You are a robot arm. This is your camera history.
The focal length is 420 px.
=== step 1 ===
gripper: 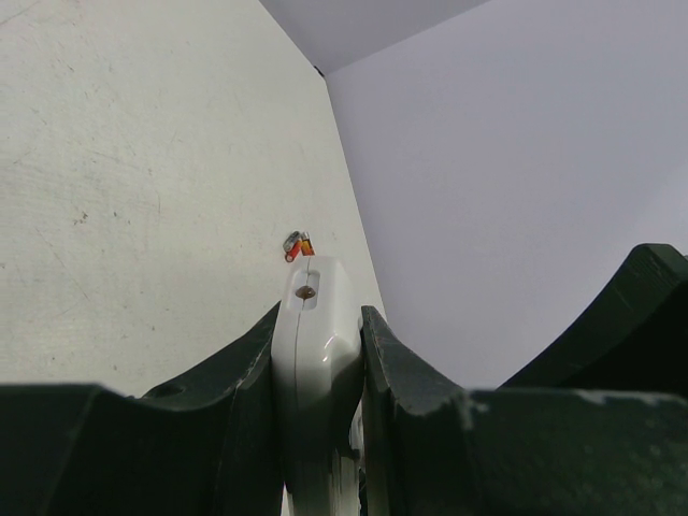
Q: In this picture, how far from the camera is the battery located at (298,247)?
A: About 51.7 centimeters from the camera.
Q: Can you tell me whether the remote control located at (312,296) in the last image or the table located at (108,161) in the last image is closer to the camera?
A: The remote control is the nearer one.
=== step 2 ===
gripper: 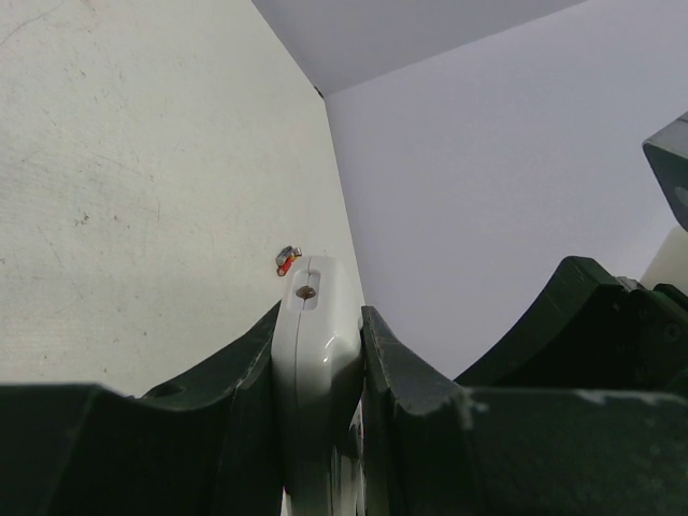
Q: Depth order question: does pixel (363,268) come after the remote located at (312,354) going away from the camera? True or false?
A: true
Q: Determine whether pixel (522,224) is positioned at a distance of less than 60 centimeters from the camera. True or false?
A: false
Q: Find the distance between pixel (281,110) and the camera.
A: Maybe 64.4 centimeters.
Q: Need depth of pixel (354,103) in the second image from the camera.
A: I'd say 94.4 centimeters.
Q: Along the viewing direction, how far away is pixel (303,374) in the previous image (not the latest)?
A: About 9.5 centimeters.
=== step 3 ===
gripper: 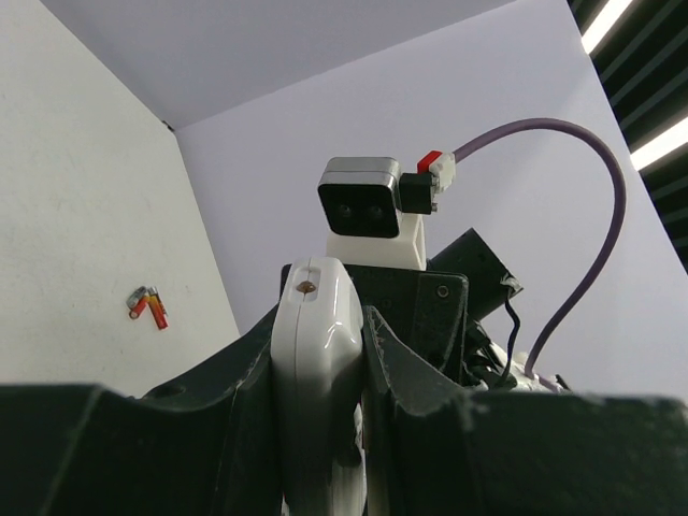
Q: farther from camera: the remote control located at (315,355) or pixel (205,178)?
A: Pixel (205,178) is more distant.
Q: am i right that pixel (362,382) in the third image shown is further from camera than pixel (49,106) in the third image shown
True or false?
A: false
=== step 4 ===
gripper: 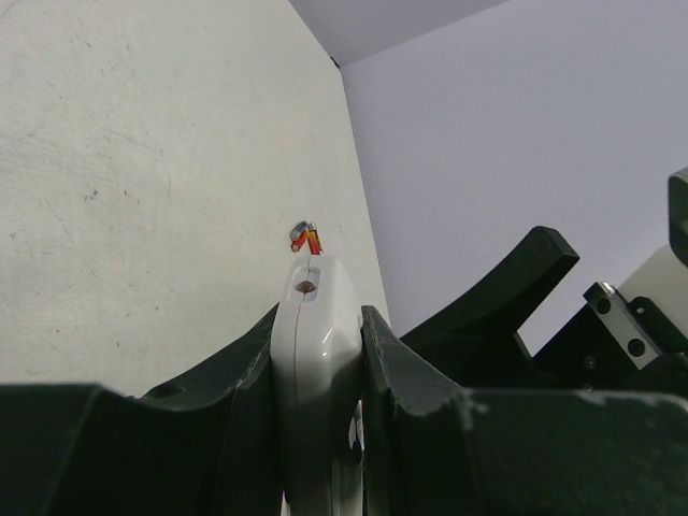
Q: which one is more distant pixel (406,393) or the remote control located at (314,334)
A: the remote control located at (314,334)
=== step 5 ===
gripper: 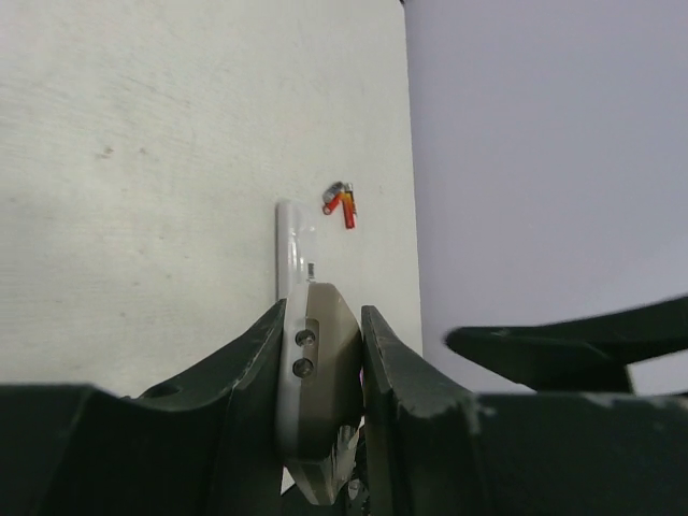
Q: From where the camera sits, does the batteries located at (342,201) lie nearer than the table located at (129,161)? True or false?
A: false
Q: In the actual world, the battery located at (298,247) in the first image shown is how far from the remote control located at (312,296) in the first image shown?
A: Looks like 40.8 centimeters.
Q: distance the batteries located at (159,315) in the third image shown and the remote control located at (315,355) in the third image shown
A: They're about 48.8 centimeters apart.
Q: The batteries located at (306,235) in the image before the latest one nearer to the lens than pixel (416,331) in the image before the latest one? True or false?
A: false
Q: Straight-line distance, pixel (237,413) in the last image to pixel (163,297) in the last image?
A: About 22.1 centimeters, straight-line.
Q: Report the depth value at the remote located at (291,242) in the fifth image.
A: Roughly 37.7 centimeters.
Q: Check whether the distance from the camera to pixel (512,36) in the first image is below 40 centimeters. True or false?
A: false
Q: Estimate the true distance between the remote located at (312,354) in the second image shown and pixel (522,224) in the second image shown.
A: About 78.0 centimeters.
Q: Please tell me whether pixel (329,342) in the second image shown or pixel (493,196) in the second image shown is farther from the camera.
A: It would be pixel (493,196) in the second image shown.
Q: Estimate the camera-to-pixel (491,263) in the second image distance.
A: I'd estimate 79.6 centimeters.
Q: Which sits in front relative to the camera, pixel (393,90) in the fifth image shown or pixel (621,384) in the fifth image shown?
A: That's pixel (621,384) in the fifth image shown.
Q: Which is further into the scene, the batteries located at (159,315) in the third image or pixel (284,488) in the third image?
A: It would be the batteries located at (159,315) in the third image.
